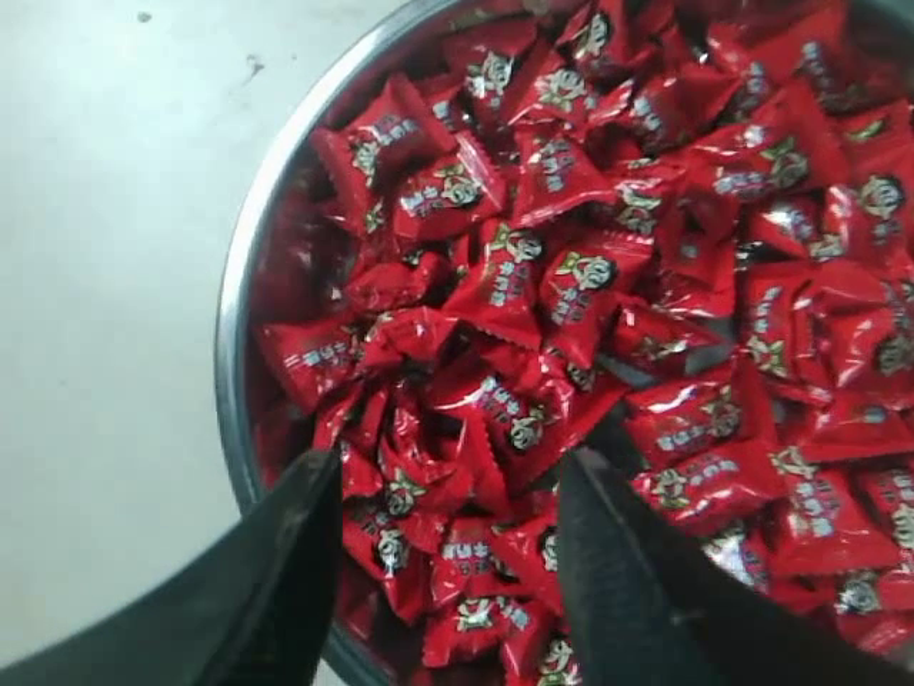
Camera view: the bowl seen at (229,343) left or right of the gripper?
left
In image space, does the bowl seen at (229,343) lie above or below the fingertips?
above
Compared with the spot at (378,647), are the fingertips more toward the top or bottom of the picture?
top
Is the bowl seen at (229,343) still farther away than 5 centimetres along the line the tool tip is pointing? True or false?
true
